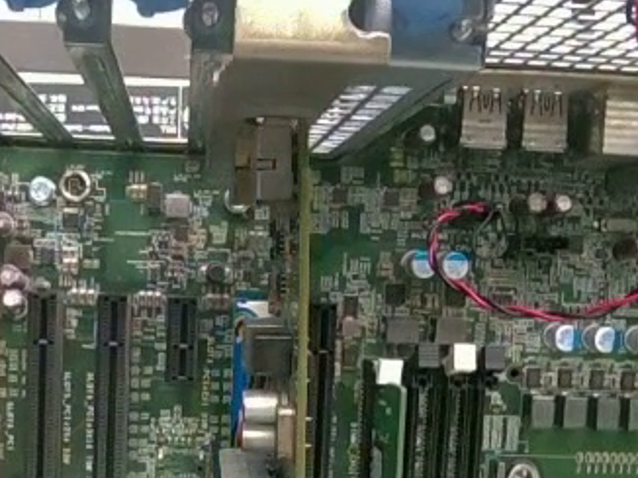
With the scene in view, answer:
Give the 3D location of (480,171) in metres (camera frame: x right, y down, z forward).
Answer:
(0.048, -0.020, 0.244)

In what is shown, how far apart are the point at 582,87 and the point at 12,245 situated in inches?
6.51

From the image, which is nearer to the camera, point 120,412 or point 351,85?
point 351,85

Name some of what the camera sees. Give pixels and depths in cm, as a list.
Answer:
- silver metal end bracket (298, 22): 12.6 cm

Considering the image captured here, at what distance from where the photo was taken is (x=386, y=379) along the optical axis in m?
0.22

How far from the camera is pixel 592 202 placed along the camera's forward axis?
0.25 m

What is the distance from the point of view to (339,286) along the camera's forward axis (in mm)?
237

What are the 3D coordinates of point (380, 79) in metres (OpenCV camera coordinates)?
(0.010, -0.027, 0.139)

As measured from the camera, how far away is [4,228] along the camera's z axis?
0.707 feet

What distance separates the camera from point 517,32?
0.18 metres

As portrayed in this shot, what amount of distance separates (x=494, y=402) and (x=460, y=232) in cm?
5.4

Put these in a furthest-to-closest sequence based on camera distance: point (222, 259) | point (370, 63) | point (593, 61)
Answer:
1. point (222, 259)
2. point (593, 61)
3. point (370, 63)

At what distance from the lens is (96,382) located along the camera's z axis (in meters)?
0.22

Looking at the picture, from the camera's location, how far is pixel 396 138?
240 mm

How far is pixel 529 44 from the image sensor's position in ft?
0.62

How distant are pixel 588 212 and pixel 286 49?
0.502ft

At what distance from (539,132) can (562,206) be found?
0.02 metres

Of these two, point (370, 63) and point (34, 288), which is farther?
point (34, 288)
